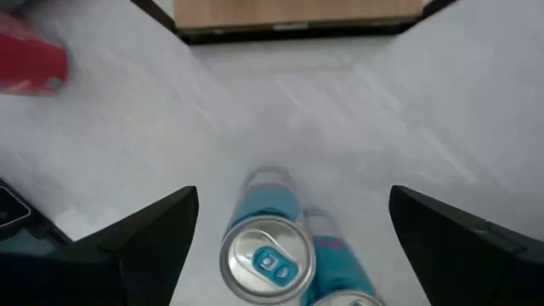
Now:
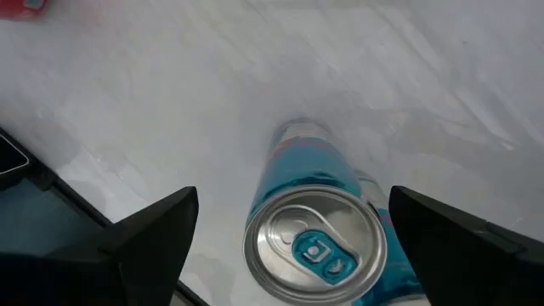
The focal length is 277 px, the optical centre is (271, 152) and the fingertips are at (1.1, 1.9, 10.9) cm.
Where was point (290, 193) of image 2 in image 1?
[250, 221]
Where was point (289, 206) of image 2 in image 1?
[249, 231]
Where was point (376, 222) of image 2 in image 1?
[308, 240]
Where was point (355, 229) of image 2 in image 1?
[295, 246]
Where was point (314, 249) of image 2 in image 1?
[267, 261]
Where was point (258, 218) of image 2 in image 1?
[228, 240]
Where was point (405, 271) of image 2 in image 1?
[336, 277]
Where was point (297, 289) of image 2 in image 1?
[256, 292]
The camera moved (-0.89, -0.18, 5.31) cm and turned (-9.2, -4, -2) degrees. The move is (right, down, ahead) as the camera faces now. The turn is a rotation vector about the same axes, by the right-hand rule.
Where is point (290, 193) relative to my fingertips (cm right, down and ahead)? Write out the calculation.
In image 1: (250, 221)
Lens distortion: small
Without the rotation = (250, 221) rotated by (9.2, 4, 2) degrees = (268, 175)
Shift in x = 268 - 290 = -22 px
Pixels from centre = 268 - 271 = -3 px
Depth = (focal length × move right - pixels from centre × move ahead) / shift = (277 × (-0.89) - (-3) × 5.31) / (-22) = (-246.53 - (-15.93)) / (-22) = -230.6 / (-22) = 10.5 cm
Right of the camera = (x - centre x) × depth / focal length = (290 - 271) × 10.5 / 277 = 0.7 cm
Down from the camera = (y - centre y) × depth / focal length = (193 - 152) × 10.5 / 277 = 1.6 cm
Offset = (right, down, depth) - fingertips = (0.7, 1.6, 10.5) - (1.1, 1.9, 10.9) = (-0.4, -0.3, -0.4) cm
Would the fingertips close on that exact spot? yes
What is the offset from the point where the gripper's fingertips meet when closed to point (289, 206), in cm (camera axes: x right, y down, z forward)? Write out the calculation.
In image 1: (249, 231)
Lens distortion: small
Without the rotation = (249, 231) rotated by (9.2, 4, 2) degrees = (267, 184)
Shift in x = 267 - 289 = -22 px
Pixels from centre = 267 - 271 = -4 px
Depth = (focal length × move right - pixels from centre × move ahead) / shift = (277 × (-0.89) - (-4) × 5.31) / (-22) = (-246.53 - (-21.24)) / (-22) = -225.29 / (-22) = 10.2 cm
Right of the camera = (x - centre x) × depth / focal length = (289 - 271) × 10.2 / 277 = 0.7 cm
Down from the camera = (y - centre y) × depth / focal length = (206 - 152) × 10.2 / 277 = 2.0 cm
Offset = (right, down, depth) - fingertips = (0.7, 2.0, 10.2) - (1.1, 1.9, 10.9) = (-0.4, 0.1, -0.7) cm
Would the fingertips close on that exact spot? yes
